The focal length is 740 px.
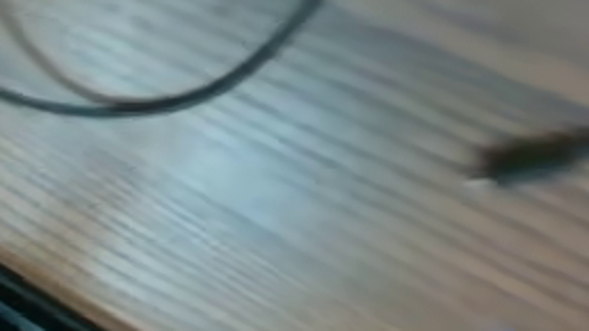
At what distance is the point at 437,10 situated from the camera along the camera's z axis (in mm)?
232

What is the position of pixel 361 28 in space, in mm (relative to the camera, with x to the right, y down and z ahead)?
(20, -43, 238)

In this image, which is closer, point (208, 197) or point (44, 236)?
point (208, 197)

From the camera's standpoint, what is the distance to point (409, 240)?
10.84 inches

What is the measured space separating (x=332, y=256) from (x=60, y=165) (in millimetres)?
111

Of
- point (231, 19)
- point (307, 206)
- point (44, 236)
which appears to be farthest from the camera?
point (44, 236)

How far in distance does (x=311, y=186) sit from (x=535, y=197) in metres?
0.07

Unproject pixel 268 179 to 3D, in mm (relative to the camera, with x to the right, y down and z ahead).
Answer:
(-10, 5, 272)

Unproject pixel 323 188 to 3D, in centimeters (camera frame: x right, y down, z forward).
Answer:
(0.9, 0.8, 27.0)

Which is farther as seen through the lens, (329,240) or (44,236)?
(44,236)

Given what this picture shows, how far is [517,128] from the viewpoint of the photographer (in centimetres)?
24.7

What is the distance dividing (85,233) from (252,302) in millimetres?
74

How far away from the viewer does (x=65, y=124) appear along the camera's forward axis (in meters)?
0.28

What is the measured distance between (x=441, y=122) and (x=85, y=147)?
5.08 inches

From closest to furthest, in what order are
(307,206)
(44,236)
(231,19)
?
(231,19) → (307,206) → (44,236)

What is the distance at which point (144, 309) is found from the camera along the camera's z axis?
317 millimetres

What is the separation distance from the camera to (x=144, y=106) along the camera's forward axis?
265mm

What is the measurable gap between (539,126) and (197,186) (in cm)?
11.6

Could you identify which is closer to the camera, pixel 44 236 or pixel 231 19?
pixel 231 19

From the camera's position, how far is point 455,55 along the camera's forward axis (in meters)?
0.24

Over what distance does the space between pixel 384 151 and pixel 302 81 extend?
36mm

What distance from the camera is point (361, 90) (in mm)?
249

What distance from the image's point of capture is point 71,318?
1.061 feet
